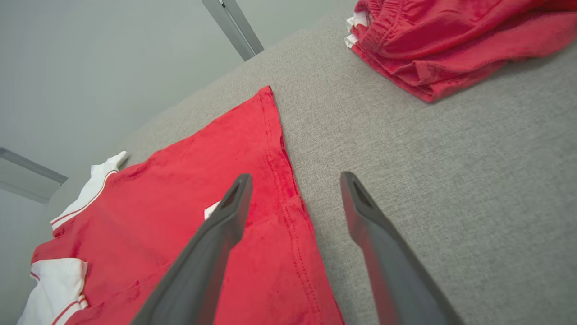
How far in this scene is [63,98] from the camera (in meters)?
0.698

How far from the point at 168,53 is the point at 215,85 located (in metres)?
0.391

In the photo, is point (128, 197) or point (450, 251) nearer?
point (450, 251)

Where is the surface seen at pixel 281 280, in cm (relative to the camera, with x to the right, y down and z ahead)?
(-0.4, 7.8, 14.5)

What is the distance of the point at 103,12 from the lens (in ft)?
1.804

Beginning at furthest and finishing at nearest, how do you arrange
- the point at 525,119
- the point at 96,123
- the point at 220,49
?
the point at 96,123 → the point at 220,49 → the point at 525,119

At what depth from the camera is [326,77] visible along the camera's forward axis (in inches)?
9.67

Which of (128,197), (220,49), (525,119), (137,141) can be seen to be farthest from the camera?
(220,49)

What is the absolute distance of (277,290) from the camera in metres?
0.144

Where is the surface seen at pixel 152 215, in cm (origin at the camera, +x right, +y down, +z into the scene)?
(-15.3, 6.1, 24.9)

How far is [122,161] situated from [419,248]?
445 millimetres

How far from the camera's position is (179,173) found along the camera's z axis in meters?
0.267

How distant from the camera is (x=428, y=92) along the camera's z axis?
0.171 m

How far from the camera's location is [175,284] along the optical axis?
5.7cm

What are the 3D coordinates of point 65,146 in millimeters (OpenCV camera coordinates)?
(-870, -58, 838)

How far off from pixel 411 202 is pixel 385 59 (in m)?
0.134

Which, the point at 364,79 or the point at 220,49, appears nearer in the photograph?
the point at 364,79

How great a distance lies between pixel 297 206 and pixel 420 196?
83 millimetres

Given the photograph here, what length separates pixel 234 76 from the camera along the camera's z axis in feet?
1.221

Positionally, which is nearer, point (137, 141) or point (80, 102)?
point (137, 141)

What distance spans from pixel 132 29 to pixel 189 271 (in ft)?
2.519

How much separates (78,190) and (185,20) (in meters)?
0.492

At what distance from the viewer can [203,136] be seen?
0.283 metres
